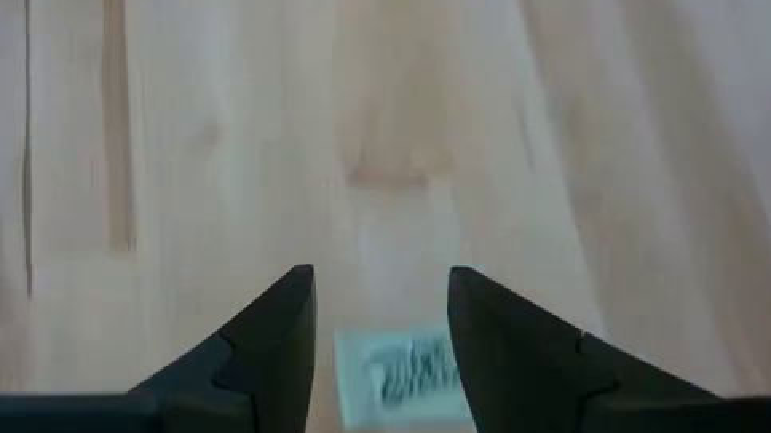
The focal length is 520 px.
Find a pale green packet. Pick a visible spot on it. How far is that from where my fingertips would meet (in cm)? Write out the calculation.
Where the fingertips would meet: pixel (384, 288), depth ≈ 11.0 cm
Pale green packet: pixel (398, 374), depth ≈ 19.8 cm
Forward = object depth − fingertip depth = 19.8 − 11.0 = 8.8 cm
Right of the fingertips ≈ 1.3 cm
Down from the fingertips ≈ 4.8 cm
Straight-line distance = √(forward² + right² + down²) = √(8.8² + 1.3² + 4.8²) = 10.1 cm
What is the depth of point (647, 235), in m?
0.209
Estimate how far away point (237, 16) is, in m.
0.234
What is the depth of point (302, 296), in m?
0.089
